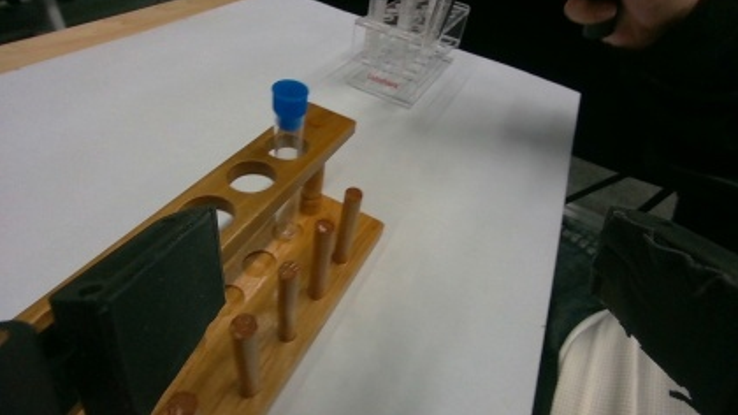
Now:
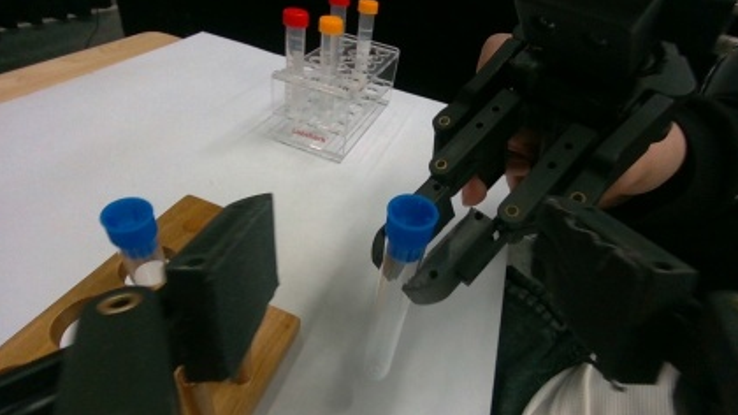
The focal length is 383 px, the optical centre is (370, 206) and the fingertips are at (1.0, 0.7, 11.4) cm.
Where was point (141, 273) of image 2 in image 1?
[282, 151]
